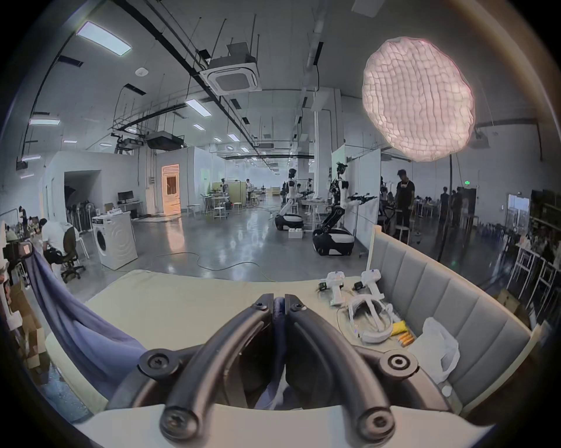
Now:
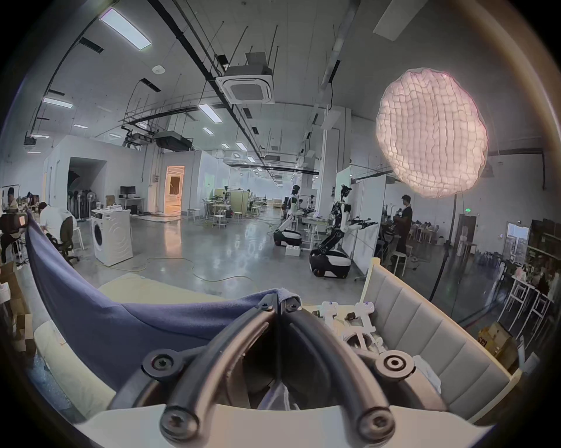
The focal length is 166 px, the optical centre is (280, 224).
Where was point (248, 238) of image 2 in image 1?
[251, 226]
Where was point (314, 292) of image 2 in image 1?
[320, 270]
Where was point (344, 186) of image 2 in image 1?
[339, 164]
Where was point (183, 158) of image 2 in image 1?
[177, 156]
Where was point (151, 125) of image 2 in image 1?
[140, 128]
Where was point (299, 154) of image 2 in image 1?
[292, 140]
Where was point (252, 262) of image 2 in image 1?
[257, 248]
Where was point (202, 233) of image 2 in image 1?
[204, 227]
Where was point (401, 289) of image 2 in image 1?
[405, 252]
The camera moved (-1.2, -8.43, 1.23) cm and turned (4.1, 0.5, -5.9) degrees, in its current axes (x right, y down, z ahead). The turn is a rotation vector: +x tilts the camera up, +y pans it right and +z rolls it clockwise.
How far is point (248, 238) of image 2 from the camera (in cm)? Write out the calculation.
Match in image 1: (251, 226)
Lens distortion: small
With the camera's turn undone = (251, 226) rotated by (-4.1, -0.5, 5.9) degrees = (249, 235)
Parallax in y = 235 - 238 = -3 px, too small to triangulate
Estimated depth ≈ 463.8 cm
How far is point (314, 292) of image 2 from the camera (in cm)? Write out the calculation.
Match in image 1: (320, 270)
Lens distortion: small
With the camera's turn undone = (320, 270) rotated by (-4.1, -0.5, 5.9) degrees = (314, 287)
Parallax in y = 287 - 292 = -5 px, too small to triangulate
Estimated depth ≈ 211.2 cm
